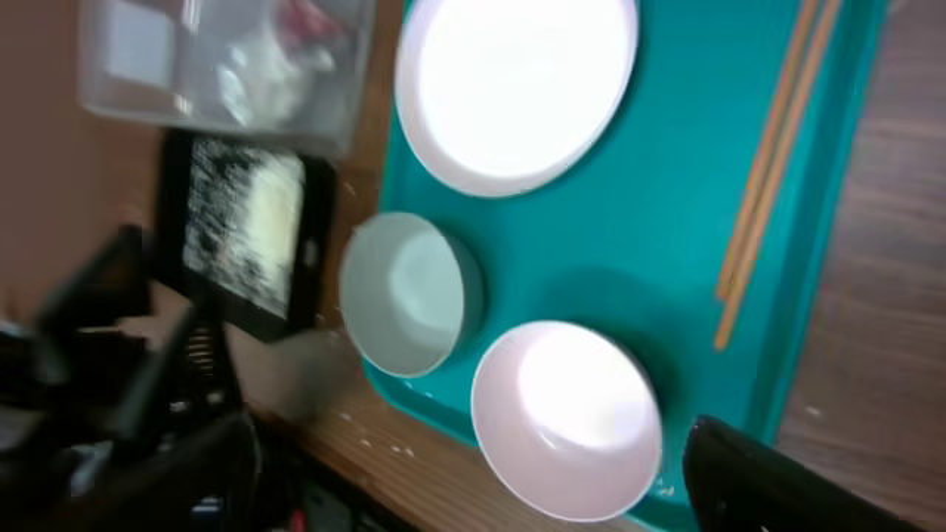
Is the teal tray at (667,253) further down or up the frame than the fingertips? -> The teal tray at (667,253) is further up in the frame.
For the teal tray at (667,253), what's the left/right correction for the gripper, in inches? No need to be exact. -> About 5 inches right.
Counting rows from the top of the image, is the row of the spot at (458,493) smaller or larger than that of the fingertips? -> The row number is larger for the spot at (458,493).
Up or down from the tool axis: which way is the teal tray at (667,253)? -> Move the gripper down.
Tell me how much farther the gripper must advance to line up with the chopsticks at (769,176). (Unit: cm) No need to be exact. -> The chopsticks at (769,176) is 18 centimeters ahead.
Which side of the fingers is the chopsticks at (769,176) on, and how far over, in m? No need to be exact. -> It's 0.16 meters right.
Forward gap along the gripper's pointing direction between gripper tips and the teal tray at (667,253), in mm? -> Looks like 197 millimeters.
